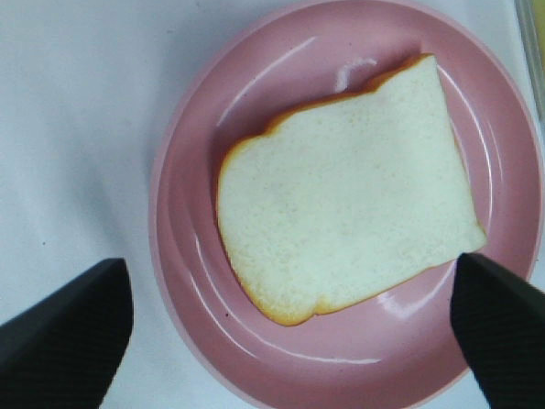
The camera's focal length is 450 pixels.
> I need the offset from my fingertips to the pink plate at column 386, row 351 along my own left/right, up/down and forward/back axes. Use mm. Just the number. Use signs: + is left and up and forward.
[-55, -115, 102]
